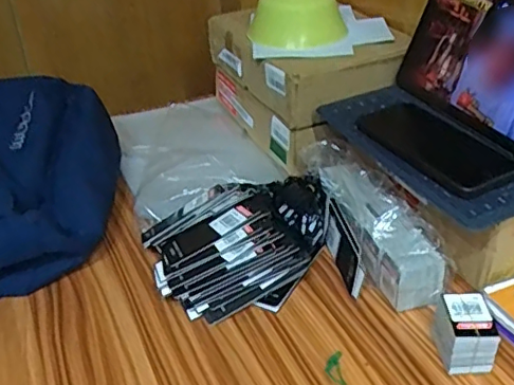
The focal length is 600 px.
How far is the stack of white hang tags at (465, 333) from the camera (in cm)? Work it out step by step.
Opposite edges: (465, 292), (465, 374)
Physical size ~ 7.2 cm
Size in pixels = 374 - 292 = 82 px
Distance = focal length * physical size / size in pixels = 600 * 7.2 / 82 = 52.7 cm
